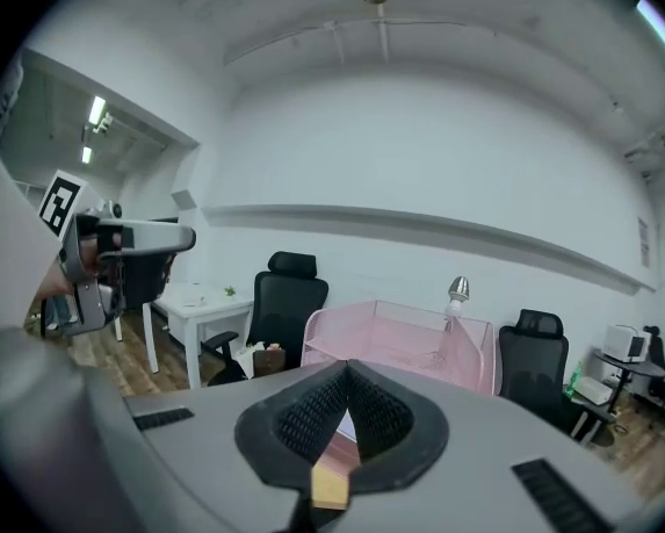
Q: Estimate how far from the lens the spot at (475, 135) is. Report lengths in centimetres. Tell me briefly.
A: 84.0 cm, roughly.
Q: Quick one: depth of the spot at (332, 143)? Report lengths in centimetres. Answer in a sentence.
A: It's roughly 114.6 cm from the lens.
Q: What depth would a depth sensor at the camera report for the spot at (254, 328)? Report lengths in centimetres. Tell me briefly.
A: Estimated at 113.7 cm.
